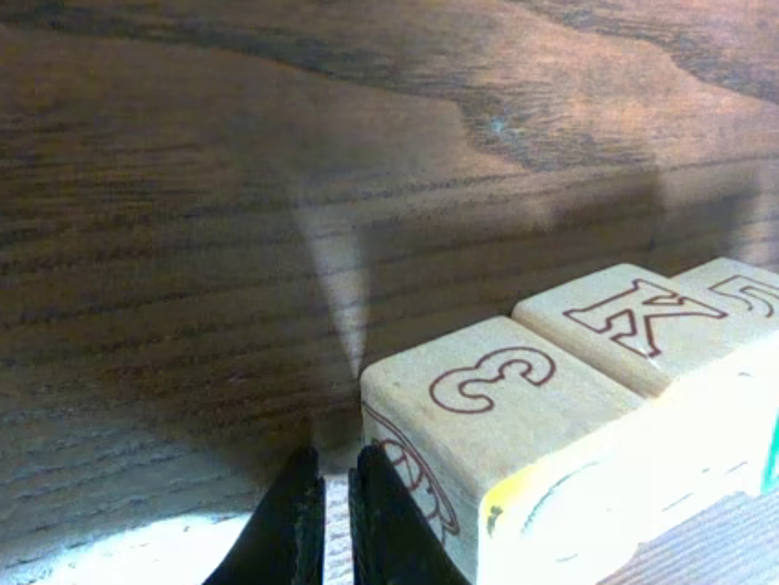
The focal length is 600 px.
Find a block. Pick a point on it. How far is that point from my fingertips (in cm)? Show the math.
Where the fingertips would meet: at (326, 479), depth: about 9.5 cm
Block: at (691, 353), depth: about 8.6 cm
Forward = object depth - fingertip depth = 8.6 - 9.5 = -0.9 cm
Right of the fingertips: about 5.3 cm
Down from the fingertips: about -2.1 cm
Total distance = sqrt(forward^2 + right^2 + down^2) = sqrt((-0.9)^2 + 5.3^2 + (-2.1)^2) = 5.8 cm
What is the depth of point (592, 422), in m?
0.078
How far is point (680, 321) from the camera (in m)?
0.094
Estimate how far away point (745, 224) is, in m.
0.130
